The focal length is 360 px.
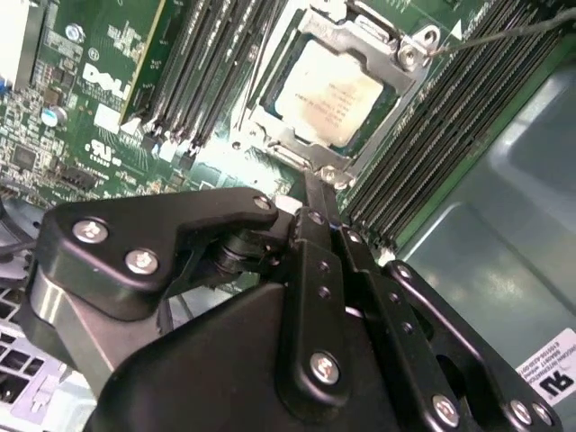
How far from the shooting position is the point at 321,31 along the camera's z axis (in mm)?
162

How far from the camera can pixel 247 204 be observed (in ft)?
0.374

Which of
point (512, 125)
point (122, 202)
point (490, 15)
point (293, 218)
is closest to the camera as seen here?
point (122, 202)

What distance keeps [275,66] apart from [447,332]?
13.8 centimetres

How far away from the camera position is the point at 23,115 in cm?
19.1

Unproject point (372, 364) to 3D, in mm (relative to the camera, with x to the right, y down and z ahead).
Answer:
(20, 35, 82)

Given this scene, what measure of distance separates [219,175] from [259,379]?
0.153 meters

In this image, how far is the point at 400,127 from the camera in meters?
0.189

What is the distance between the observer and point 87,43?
174 mm

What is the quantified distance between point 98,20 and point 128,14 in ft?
0.049

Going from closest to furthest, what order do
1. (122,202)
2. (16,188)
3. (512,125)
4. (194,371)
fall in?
(194,371)
(122,202)
(512,125)
(16,188)

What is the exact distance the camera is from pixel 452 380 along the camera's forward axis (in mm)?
99

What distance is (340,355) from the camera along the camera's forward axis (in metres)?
0.070

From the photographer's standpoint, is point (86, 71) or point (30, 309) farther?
point (86, 71)

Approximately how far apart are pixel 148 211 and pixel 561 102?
19.3 cm

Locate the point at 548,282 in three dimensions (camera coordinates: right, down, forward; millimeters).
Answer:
(98, 26, 132)

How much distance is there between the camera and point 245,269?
0.114 metres

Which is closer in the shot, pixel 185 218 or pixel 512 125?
pixel 185 218

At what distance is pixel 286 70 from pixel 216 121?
46 millimetres

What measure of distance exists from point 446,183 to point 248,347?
17.2 cm

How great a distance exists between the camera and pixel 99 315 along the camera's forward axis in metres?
0.069

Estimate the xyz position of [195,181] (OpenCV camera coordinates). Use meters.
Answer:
(-0.053, -0.019, 0.207)

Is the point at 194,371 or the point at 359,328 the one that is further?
the point at 359,328
